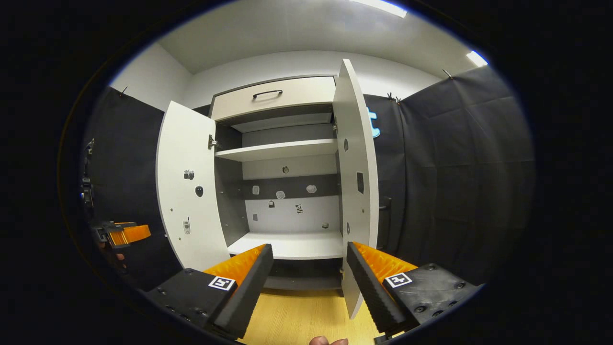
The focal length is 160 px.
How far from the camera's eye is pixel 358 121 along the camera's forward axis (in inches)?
9.33

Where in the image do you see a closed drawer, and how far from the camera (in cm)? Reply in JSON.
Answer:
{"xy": [276, 96], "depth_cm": 46.7}

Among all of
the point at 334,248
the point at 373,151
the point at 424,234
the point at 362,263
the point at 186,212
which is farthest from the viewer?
the point at 424,234

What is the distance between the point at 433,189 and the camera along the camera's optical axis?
0.746 metres

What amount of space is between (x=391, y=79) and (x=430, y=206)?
4.145 feet

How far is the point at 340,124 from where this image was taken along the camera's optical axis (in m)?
0.401

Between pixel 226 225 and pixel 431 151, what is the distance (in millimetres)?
1233

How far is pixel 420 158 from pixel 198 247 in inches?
50.16

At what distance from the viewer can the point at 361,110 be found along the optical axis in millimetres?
221

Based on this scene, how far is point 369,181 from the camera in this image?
22.1cm

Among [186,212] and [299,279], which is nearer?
[186,212]

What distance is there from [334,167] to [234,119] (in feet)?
1.770

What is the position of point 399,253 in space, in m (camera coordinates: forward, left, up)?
(0.961, -0.767, -0.735)

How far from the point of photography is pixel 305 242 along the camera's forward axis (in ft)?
1.968

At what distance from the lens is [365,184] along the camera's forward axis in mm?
240

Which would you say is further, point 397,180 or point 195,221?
point 397,180

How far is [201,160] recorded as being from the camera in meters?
0.393

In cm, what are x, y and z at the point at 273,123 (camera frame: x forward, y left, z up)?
(65.1, 15.7, 27.4)
